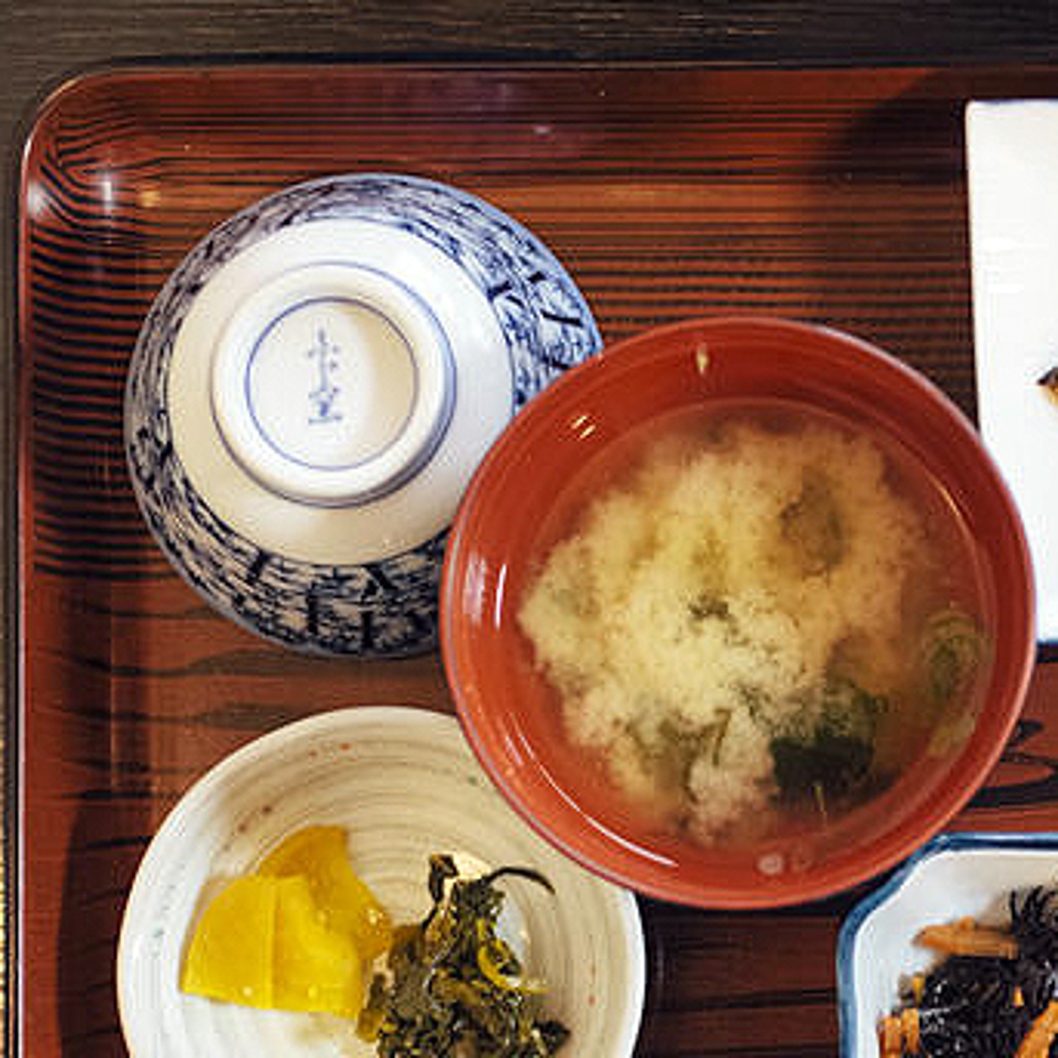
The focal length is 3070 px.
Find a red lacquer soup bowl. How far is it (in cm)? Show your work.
Pixel: (738, 609)
Edges: (473, 744), (1004, 485)
Size in the image = sqrt((1004 - 473)^2 + (744 - 485)^2) = 591 px
Real size: about 11.7 cm
Distance from the camera = focal length * real size / size in the image = 3070 * 11.7 / 591 = 60.8 cm
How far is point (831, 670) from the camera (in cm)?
60.9
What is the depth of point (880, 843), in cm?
58.2
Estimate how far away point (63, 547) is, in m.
0.653
